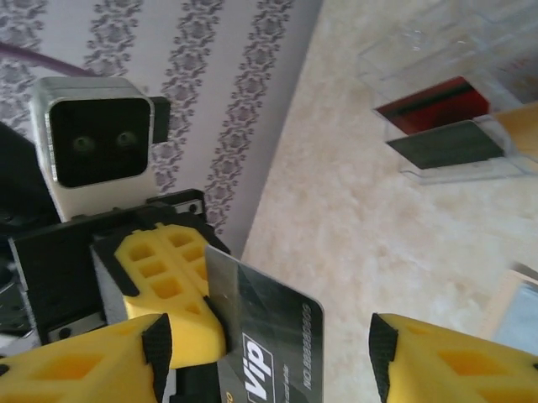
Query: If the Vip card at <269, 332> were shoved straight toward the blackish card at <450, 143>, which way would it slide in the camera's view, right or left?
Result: right
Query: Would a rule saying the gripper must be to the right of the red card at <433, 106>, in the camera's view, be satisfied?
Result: no
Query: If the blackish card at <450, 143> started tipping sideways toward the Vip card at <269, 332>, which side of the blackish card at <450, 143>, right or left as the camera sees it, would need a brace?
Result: left
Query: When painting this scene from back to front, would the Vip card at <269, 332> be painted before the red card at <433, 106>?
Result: no
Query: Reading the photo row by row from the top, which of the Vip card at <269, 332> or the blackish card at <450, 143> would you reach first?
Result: the blackish card
